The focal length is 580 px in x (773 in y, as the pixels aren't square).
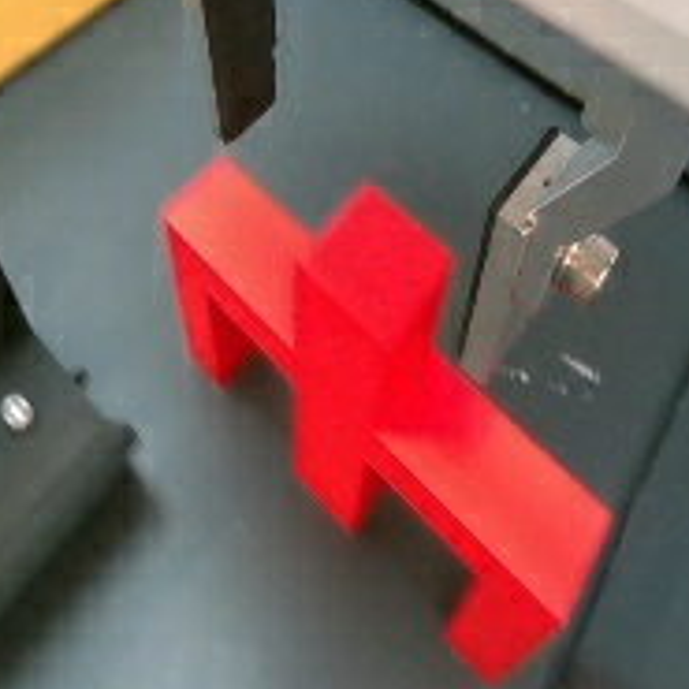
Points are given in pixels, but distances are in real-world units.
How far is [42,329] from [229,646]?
0.136 m

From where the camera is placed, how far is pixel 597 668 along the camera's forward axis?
199 millimetres

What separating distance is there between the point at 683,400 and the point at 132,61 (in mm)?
314

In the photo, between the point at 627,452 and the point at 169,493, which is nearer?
the point at 169,493

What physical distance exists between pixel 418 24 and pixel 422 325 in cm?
25.3

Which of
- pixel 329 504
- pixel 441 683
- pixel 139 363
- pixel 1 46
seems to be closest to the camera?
pixel 441 683

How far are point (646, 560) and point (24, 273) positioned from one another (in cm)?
27.7

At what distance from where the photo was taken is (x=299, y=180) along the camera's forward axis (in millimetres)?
303

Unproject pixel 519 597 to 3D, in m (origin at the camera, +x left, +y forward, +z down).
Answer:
(-0.048, 0.161, 0.052)

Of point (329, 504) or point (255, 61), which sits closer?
point (255, 61)

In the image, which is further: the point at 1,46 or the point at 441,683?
the point at 1,46

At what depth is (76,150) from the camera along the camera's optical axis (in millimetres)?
300

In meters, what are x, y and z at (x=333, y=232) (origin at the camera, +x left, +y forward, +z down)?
(0.003, 0.157, -0.023)

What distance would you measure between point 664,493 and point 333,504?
0.420 feet

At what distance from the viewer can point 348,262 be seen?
0.503 ft

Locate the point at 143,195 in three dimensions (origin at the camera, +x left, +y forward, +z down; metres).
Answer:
(0.102, 0.290, -0.057)

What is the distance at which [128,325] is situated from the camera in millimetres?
258

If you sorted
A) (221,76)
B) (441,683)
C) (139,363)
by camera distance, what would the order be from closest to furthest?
1. (221,76)
2. (441,683)
3. (139,363)

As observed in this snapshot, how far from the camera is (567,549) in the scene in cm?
16.1

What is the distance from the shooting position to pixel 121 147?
30.3 centimetres

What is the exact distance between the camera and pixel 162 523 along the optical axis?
22.2cm

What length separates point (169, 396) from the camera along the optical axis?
245 mm

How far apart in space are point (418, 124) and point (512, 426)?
18.9 cm
